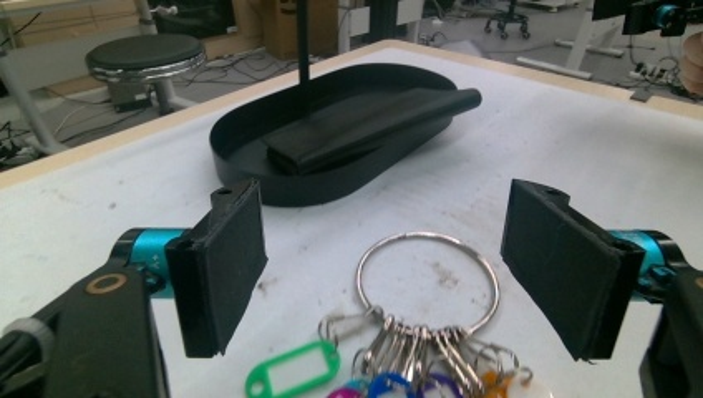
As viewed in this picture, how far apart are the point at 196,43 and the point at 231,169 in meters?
0.962

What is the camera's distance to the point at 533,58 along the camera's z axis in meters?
2.603

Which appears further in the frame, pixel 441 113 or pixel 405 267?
pixel 441 113

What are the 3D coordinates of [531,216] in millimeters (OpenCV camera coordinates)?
(45, 4, 90)

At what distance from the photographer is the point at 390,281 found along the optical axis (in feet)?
0.753

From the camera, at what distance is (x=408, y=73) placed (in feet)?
1.530

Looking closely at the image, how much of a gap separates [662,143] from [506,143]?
0.165 m

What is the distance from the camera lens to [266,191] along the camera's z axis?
10.81 inches

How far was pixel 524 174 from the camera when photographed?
32.6 cm

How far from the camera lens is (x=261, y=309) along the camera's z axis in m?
0.212

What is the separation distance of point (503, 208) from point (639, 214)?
10.7 cm

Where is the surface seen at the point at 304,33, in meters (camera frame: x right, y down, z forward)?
(-0.049, -0.169, 0.367)

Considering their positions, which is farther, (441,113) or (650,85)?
(650,85)

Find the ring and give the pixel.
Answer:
(428, 274)

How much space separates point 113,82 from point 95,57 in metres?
0.098

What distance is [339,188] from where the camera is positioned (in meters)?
0.287

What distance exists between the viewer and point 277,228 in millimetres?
268
